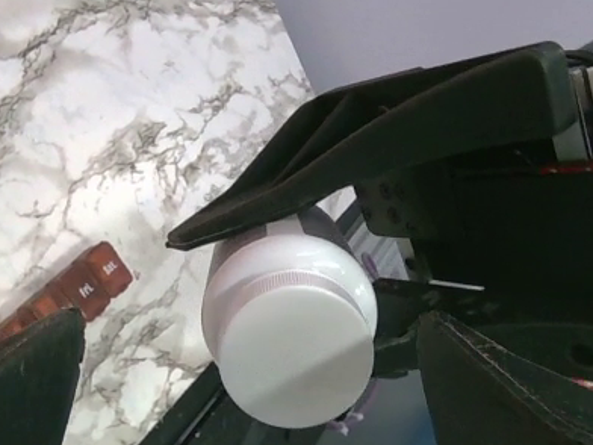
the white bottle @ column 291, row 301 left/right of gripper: Right.
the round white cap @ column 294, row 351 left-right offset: 0.4 in right.
